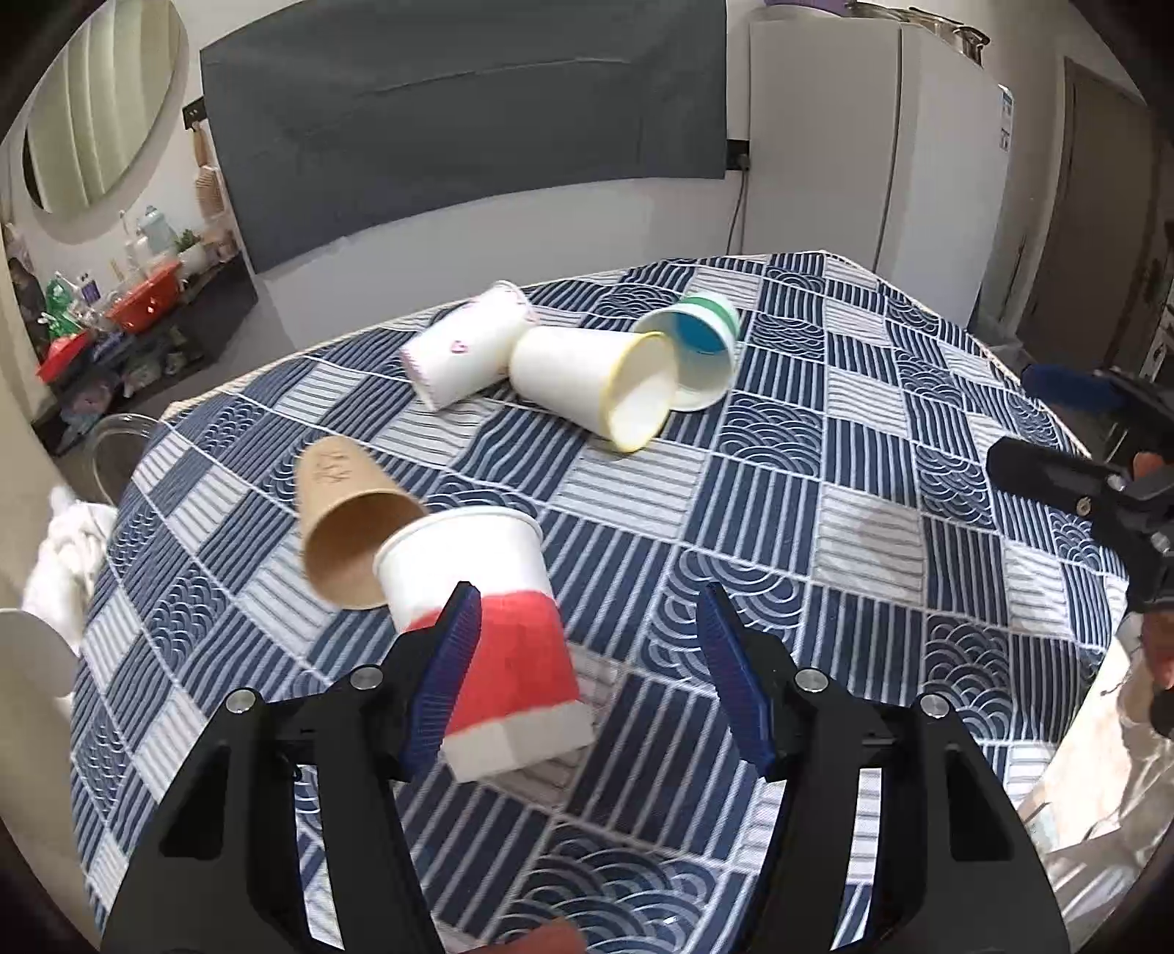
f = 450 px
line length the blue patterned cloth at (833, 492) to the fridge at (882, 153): 78.4 centimeters
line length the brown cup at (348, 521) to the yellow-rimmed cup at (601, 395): 16.5 centimeters
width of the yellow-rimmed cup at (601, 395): 6.1 centimeters
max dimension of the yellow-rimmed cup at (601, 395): 10.8 centimeters
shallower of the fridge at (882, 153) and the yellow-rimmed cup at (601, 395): The yellow-rimmed cup
